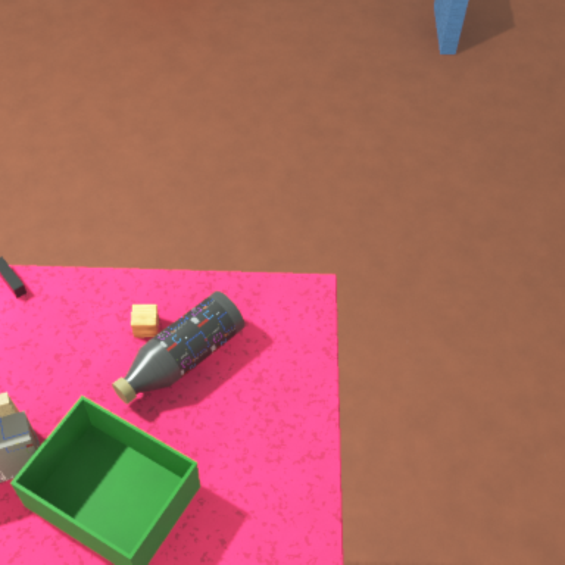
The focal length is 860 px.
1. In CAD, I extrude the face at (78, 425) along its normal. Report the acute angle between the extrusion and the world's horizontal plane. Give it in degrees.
1
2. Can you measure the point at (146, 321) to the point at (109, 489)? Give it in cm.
21.2
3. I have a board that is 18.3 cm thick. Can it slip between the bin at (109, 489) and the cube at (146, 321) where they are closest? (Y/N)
N
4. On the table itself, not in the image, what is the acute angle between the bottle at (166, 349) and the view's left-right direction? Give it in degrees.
44
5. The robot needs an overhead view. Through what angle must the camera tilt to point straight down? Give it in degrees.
35
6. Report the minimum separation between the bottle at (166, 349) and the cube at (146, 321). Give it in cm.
1.6
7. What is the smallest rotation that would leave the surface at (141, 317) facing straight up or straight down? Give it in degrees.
2
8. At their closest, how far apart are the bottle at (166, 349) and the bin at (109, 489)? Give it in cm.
3.3
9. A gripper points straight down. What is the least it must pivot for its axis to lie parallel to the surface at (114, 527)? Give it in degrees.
90
